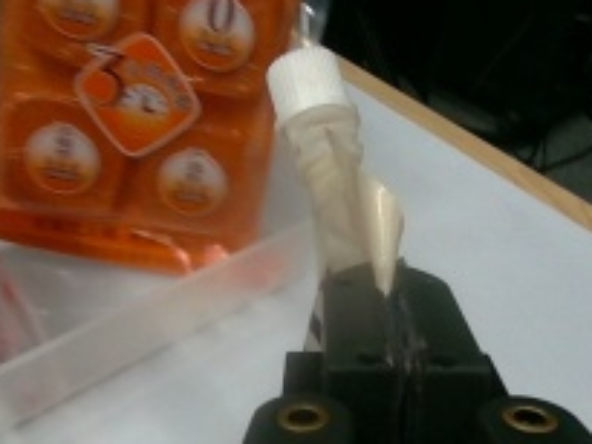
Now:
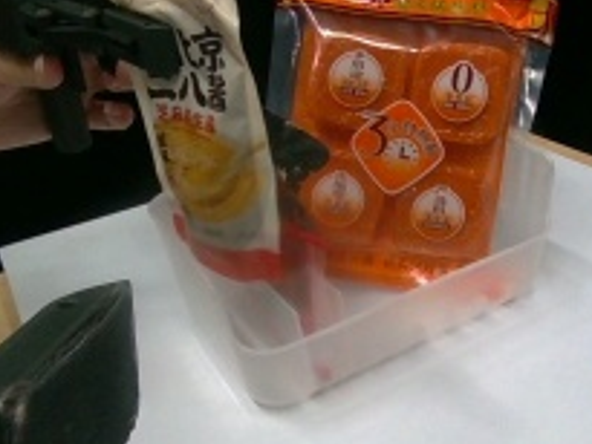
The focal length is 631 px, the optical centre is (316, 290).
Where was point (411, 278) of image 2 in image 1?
[166, 255]
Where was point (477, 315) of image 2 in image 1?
[237, 308]
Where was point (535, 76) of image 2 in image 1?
[316, 16]
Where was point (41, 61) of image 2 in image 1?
out of view
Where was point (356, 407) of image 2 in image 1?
[72, 440]
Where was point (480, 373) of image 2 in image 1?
[230, 387]
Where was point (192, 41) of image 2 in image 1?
out of view
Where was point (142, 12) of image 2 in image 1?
out of view
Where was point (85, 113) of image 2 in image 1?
out of view
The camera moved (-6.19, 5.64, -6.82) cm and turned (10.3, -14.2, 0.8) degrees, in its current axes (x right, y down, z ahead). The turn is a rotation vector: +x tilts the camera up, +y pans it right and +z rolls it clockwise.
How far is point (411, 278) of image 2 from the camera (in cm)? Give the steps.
Match in image 1: (166, 255)
Lens distortion: small
With the camera's turn undone = (166, 255) rotated by (-10.3, 14.2, -0.8) degrees = (325, 370)
Shift in y = 370 - 278 = 92 px
Pixels from centre = 370 - 290 = 80 px
Depth = (focal length * move down - pixels from centre * move ahead) / shift = (631 * 5.64 - 80 * (-6.82)) / 92 = (3558.84 - (-545.6)) / 92 = 4104.44 / 92 = 44.6 cm
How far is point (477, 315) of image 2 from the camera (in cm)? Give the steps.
Match in image 1: (237, 308)
Lens distortion: small
With the camera's turn undone = (237, 308) rotated by (-10.3, 14.2, -0.8) degrees = (396, 424)
Shift in y = 424 - 315 = 109 px
Pixels from centre = 424 - 290 = 134 px
Depth = (focal length * move down - pixels from centre * move ahead) / shift = (631 * 5.64 - 134 * (-6.82)) / 109 = (3558.84 - (-913.88)) / 109 = 4472.72 / 109 = 41.0 cm
